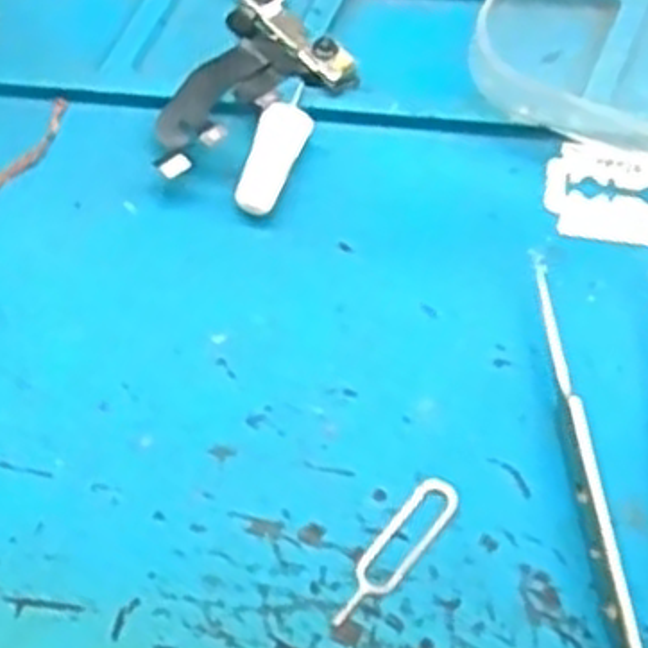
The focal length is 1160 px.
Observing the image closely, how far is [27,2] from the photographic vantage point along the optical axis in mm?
257

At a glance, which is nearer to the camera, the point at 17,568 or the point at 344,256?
the point at 17,568

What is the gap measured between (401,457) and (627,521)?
0.138ft

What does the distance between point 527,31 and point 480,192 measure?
0.135ft

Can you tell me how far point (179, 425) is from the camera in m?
0.223

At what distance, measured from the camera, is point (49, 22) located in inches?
10.02

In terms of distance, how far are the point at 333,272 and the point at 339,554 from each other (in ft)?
0.185

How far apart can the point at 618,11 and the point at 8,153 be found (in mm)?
138

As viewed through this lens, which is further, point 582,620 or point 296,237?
point 296,237

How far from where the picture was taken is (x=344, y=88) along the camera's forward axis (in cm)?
24.9

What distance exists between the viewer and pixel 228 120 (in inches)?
9.57

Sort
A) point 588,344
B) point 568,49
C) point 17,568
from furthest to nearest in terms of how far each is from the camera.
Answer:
point 568,49, point 588,344, point 17,568

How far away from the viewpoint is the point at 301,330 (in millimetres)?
232

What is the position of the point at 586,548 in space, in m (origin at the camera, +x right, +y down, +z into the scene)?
(0.047, 0.040, 0.219)

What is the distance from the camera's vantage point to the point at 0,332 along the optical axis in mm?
227

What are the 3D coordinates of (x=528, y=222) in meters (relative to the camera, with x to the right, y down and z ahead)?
(0.042, -0.021, 0.245)

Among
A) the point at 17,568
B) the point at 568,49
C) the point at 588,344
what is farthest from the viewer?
the point at 568,49

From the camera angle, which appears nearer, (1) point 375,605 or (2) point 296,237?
(1) point 375,605

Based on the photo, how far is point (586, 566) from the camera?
0.717ft

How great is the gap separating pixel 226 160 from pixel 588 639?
114mm

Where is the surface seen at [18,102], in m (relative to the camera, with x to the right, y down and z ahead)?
(-0.066, -0.048, 0.244)

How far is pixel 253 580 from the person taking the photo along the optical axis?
0.213 metres

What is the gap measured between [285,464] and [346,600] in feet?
0.088
